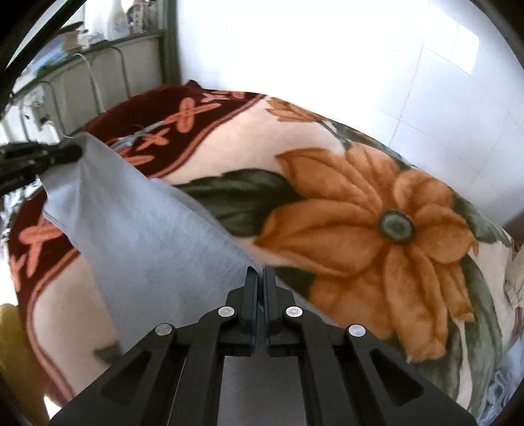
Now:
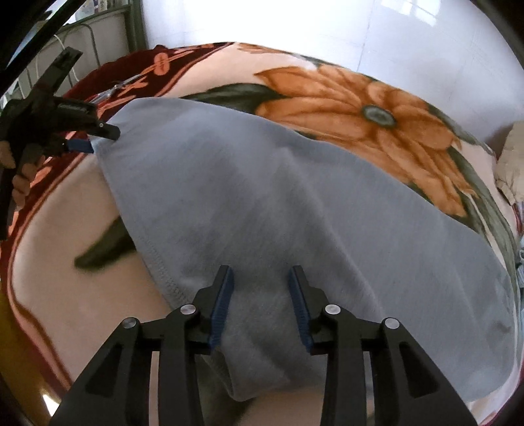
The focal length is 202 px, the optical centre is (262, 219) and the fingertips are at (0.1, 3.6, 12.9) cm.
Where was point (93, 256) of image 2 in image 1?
[110, 353]
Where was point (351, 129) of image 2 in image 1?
[358, 252]
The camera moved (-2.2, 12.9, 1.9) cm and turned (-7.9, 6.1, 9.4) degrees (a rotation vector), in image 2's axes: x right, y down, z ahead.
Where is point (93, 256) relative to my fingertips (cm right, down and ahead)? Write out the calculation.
In image 1: (110, 353)
Lens distortion: too large to triangulate
Depth ~ 12.0 cm
Right of the camera ~ -13.9 cm
Down from the camera ~ 3.0 cm
Offset = (right, down, depth) - fingertips = (-13.9, 3.0, 12.0) - (0.1, 3.6, 12.9) = (-14.0, -0.6, -0.9) cm
Would closing now pinch that exact spot? no
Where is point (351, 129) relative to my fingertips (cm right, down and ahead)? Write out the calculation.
In image 1: (358, 252)
Lens distortion: too large to triangulate
Depth ~ 26.9 cm
Right of the camera ~ 13.8 cm
Down from the camera ~ -14.0 cm
Offset = (right, down, depth) - fingertips = (13.8, -14.0, 26.9) - (0.1, 3.6, 12.9) = (13.7, -17.6, 14.0) cm
Would closing now pinch that exact spot? no
